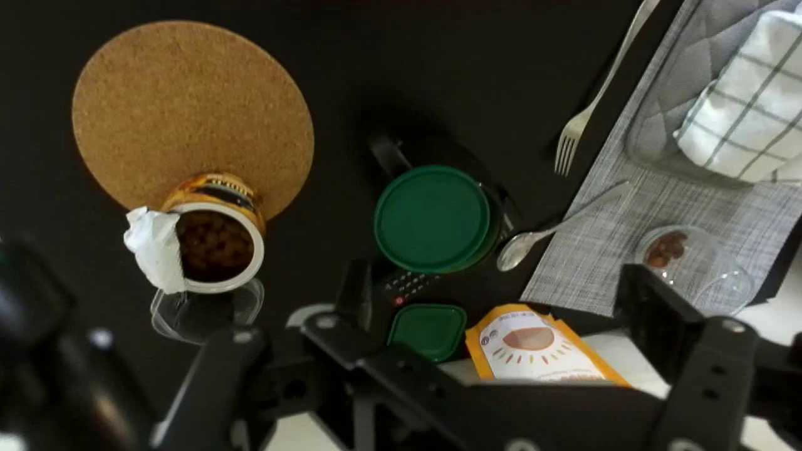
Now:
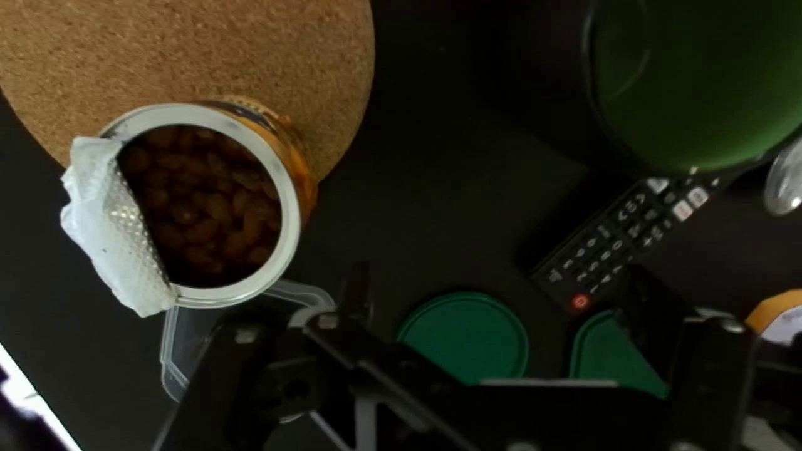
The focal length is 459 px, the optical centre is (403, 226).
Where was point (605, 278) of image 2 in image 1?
[413, 291]
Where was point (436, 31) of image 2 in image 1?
[347, 156]
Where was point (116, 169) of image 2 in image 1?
[174, 228]
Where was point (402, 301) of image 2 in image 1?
[301, 287]
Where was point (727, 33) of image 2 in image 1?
[452, 230]
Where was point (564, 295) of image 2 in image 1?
[391, 296]
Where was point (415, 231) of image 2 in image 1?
[316, 252]
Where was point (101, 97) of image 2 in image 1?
[143, 159]
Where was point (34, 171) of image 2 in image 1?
[83, 189]
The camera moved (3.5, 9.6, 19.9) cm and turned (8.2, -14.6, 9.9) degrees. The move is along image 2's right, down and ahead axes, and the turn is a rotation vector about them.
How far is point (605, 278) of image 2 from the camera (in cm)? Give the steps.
In image 1: (413, 291)
Lens distortion: small
With the camera's turn undone = (413, 291) rotated by (-8.2, 14.6, -9.9) degrees = (553, 351)
Parallax in y = 351 - 278 = 73 px
Pixels from centre = 351 - 226 = 125 px
Depth = (focal length × move down - pixels from centre × move ahead) / parallax = (459 × 9.6 - 125 × 19.9) / 73 = (4406.4 - 2487.5) / 73 = 1918.9 / 73 = 26.3 cm
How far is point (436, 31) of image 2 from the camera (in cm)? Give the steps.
In image 1: (347, 156)
Lens distortion: small
With the camera's turn undone = (347, 156) rotated by (-8.2, 14.6, -9.9) degrees = (459, 223)
Parallax in y = 223 - 31 = 192 px
Pixels from centre = 223 - 226 = -3 px
Depth = (focal length × move down - pixels from centre × move ahead) / parallax = (459 × 9.6 - (-3) × 19.9) / 192 = (4406.4 - (-59.7)) / 192 = 4466.1 / 192 = 23.3 cm
